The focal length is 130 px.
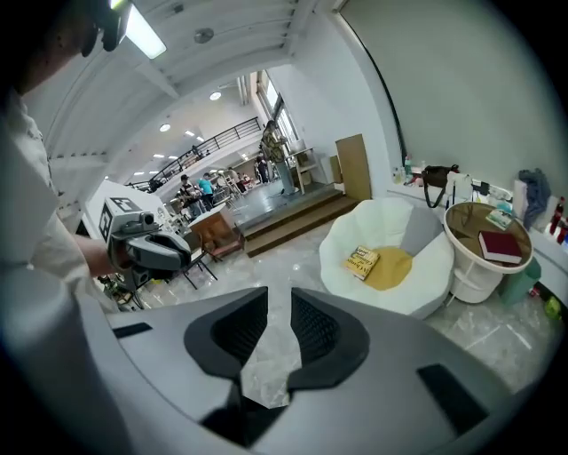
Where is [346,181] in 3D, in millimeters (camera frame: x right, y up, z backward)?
(1032, 724, -2059)

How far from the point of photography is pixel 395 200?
0.830 metres

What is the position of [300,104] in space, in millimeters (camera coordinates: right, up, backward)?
(321, 2441, -2160)

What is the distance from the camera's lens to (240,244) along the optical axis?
214.1cm

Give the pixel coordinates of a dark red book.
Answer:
(500, 246)

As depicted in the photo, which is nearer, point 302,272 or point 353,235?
point 353,235

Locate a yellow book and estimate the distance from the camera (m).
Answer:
(361,261), 0.780 m

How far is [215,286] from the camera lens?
1.545m

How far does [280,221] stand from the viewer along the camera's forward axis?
2097mm

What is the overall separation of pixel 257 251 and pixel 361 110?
2186mm

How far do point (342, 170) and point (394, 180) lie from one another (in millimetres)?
986

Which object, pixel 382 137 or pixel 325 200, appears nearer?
pixel 382 137

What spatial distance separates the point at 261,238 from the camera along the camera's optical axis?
79.08 inches

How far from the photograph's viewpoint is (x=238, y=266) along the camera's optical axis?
1765mm

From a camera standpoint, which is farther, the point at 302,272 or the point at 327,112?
the point at 327,112

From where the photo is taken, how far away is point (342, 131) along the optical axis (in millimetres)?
1598

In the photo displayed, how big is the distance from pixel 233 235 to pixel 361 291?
6.248ft

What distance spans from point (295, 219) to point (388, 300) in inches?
65.41

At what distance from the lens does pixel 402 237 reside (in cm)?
76.6
